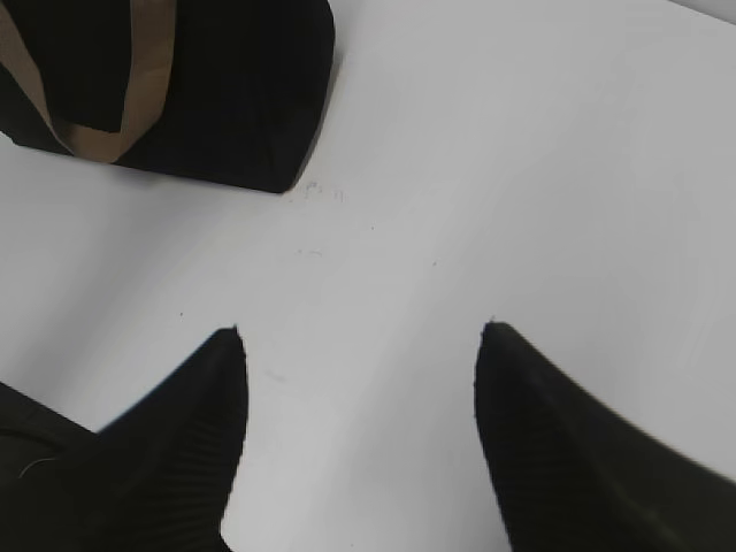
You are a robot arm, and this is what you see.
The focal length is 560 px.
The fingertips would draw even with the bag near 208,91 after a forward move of 30.1 cm.
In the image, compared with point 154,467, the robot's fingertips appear higher.
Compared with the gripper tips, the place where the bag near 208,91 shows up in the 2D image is higher.
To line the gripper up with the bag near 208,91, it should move 10.1 cm to the left and 1.5 cm up.
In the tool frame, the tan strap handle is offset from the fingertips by 12.4 cm to the left, 6.2 cm up and 28.1 cm forward.
